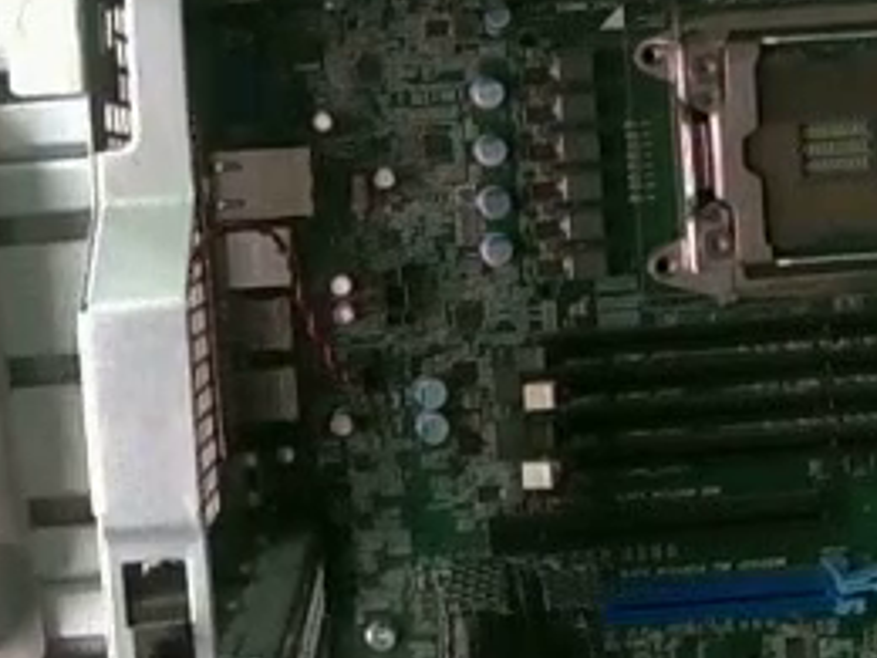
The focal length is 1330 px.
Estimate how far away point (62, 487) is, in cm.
37.0
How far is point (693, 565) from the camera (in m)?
0.353
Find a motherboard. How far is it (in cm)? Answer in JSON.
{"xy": [787, 248], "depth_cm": 35.2}
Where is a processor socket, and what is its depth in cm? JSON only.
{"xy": [838, 167], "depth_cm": 35.2}
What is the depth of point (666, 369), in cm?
35.2
